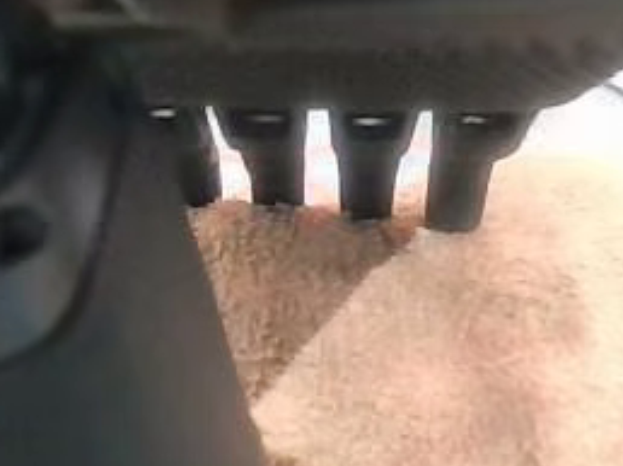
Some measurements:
[INFO] viewer distance to point (513, 73): 82 millimetres
[INFO] viewer distance to point (136, 204): 56 millimetres
[INFO] viewer distance to point (201, 368): 62 millimetres
[INFO] viewer distance to point (619, 63): 77 millimetres
[INFO] viewer distance to point (191, 305): 62 millimetres
[INFO] viewer distance to point (561, 88): 88 millimetres
[INFO] distance from camera to point (254, 6): 56 millimetres
